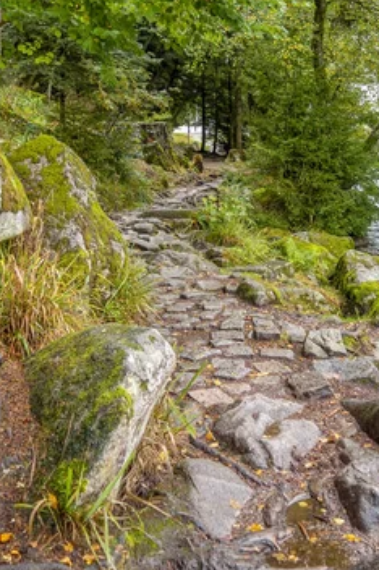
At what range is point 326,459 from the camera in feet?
11.8

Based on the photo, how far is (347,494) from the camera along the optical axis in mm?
3220

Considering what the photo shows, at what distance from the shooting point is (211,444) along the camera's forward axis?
143 inches

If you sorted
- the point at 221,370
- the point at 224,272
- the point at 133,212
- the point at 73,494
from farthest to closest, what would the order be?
the point at 133,212, the point at 224,272, the point at 221,370, the point at 73,494

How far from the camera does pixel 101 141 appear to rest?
10.9m

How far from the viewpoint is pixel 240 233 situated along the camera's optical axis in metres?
8.84

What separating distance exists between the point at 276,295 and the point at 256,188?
5.69 metres

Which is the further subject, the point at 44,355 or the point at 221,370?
the point at 221,370

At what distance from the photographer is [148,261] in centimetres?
724

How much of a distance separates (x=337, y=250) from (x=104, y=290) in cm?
603

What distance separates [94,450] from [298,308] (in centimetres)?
392

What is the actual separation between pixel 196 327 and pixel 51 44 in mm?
8150

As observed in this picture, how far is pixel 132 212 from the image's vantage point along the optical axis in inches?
426

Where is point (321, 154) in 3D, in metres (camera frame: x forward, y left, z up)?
(10.68, -2.57, 2.54)

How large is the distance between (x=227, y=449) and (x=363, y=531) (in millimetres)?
915

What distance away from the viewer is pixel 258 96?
11684 mm

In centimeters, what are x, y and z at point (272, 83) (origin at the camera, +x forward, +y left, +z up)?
(1120, -172, 415)

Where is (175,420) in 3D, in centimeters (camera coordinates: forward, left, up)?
(366, 8, -83)

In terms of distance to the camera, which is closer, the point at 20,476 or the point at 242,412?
the point at 20,476

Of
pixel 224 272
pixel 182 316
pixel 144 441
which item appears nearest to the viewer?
pixel 144 441

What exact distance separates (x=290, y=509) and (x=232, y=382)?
1354mm

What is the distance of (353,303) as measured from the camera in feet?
22.3

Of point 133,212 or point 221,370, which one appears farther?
point 133,212
